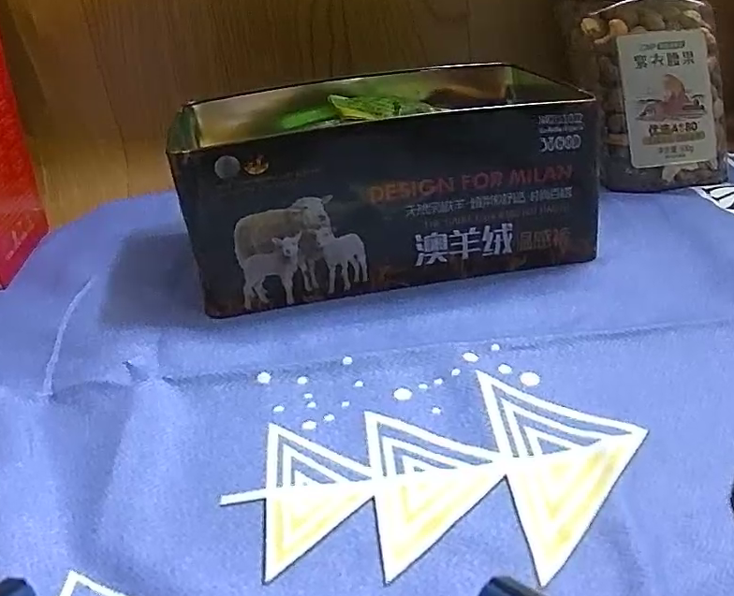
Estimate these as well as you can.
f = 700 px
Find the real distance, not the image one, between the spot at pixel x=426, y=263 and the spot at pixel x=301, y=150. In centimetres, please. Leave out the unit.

7.8

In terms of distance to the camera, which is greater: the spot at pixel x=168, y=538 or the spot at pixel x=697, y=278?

spot at pixel x=697, y=278

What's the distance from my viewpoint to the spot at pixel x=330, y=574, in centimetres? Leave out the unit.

18.9

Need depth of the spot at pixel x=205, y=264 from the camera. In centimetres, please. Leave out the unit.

30.8

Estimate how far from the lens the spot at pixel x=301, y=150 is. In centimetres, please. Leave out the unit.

29.4

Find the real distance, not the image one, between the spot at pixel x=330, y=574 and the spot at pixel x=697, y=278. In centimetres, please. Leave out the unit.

22.8

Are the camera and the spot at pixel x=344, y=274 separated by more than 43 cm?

Nope

